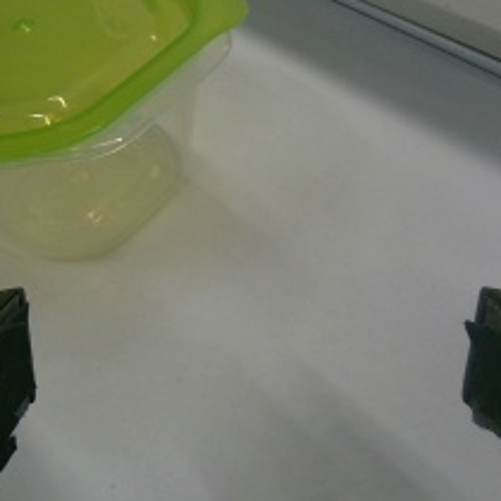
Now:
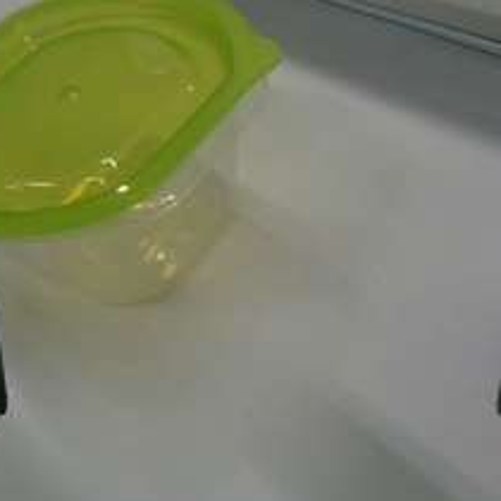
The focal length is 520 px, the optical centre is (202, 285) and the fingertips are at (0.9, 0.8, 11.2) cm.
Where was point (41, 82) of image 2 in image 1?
out of view
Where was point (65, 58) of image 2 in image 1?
out of view
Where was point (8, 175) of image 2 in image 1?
out of view
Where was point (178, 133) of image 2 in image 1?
[135, 74]
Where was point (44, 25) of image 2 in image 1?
out of view
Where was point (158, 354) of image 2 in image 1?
[95, 312]
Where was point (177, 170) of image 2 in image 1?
[130, 112]
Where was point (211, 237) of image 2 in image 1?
[159, 200]
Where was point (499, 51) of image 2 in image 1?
[456, 50]
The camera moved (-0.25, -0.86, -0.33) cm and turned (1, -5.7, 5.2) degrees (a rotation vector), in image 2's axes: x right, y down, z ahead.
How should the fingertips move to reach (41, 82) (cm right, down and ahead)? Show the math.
In image 1: out of view, so can't triangulate
Depth by eye ≈ 15.8 cm
Right of the camera = (x − centre x) × depth ÷ focal length = (41 − 202) × 15.8 ÷ 520 = -4.9 cm
Down from the camera = (y − centre y) × depth ÷ focal length = (82 − 285) × 15.8 ÷ 520 = -6.2 cm
From the fingertips = (right, down, depth) − fingertips = (-4.9, -6.2, 15.8) − (0.9, 0.8, 11.2) = (-5.8, -7.0, 4.6) cm
If I closed now, would that point be between the fingertips? no
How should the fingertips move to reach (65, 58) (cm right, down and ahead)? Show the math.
In image 1: out of view, so can't triangulate
Depth by eye ≈ 16.2 cm
Right of the camera = (x − centre x) × depth ÷ focal length = (65 − 202) × 16.2 ÷ 520 = -4.3 cm
Down from the camera = (y − centre y) × depth ÷ focal length = (58 − 285) × 16.2 ÷ 520 = -7.1 cm
From the fingertips = (right, down, depth) − fingertips = (-4.3, -7.1, 16.2) − (0.9, 0.8, 11.2) = (-5.2, -7.9, 5.0) cm
If I closed now, would that point be between the fingertips? no
